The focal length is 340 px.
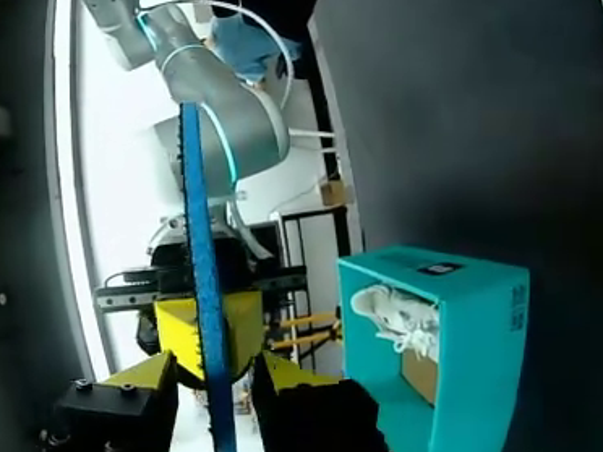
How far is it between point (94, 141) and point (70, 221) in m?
0.88

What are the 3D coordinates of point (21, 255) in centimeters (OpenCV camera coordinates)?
(-251.4, 28.6, 235.1)

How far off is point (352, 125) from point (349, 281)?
15.19 inches

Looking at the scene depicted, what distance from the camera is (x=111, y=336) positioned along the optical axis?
2.95 m

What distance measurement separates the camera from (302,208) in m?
3.22

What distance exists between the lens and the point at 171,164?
1.052ft

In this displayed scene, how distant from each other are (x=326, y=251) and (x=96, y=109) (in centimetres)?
270.9

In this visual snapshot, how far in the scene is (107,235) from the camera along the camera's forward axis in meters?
2.90

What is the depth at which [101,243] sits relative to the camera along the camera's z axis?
2897 mm

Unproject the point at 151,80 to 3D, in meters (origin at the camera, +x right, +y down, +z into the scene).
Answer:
(-1.417, -1.464, 2.925)

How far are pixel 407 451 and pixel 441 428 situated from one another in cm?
18.0

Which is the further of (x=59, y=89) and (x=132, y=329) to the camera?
(x=132, y=329)

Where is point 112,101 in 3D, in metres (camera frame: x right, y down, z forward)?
(-1.824, -1.271, 2.867)

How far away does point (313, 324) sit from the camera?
10.519ft

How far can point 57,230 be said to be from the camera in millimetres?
2444

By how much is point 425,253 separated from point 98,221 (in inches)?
125.27

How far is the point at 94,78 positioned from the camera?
2.83 metres

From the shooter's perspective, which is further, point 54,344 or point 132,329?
point 132,329

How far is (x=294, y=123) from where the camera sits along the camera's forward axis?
320.3cm

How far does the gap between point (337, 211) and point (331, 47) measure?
249.7cm

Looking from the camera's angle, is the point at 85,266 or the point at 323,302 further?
the point at 323,302
